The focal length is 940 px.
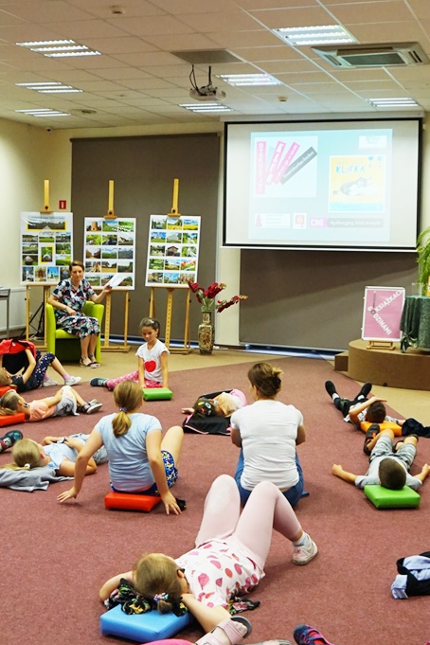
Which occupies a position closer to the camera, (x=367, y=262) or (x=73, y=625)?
(x=73, y=625)

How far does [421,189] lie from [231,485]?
9.72 meters

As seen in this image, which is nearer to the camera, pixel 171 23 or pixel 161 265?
pixel 171 23

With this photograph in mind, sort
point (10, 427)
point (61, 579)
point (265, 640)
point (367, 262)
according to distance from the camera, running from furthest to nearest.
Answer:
1. point (367, 262)
2. point (10, 427)
3. point (61, 579)
4. point (265, 640)

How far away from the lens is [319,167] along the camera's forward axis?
1363 cm

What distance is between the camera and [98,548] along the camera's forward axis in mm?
4864

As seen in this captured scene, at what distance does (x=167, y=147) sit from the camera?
15.0 m

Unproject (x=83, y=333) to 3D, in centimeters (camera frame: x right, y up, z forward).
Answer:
(-169, -15, 1209)

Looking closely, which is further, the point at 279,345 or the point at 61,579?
the point at 279,345

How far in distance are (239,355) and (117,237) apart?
9.35 ft

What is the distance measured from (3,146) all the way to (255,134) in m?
3.96

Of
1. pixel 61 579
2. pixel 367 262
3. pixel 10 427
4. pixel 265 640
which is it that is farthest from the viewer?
pixel 367 262

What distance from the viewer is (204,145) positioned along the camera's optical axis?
1469cm

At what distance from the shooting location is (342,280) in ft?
45.8

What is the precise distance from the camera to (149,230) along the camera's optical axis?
49.4 ft

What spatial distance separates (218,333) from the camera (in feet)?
49.0

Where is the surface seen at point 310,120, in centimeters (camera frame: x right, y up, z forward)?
(135, 286, 1365)

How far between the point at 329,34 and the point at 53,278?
249 inches

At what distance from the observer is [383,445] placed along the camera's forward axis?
6.84 m

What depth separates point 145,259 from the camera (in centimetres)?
1515

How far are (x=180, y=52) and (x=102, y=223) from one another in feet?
19.0

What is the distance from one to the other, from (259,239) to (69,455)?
790 cm

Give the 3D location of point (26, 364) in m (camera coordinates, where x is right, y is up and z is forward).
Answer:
(-2.01, -0.45, 9.97)
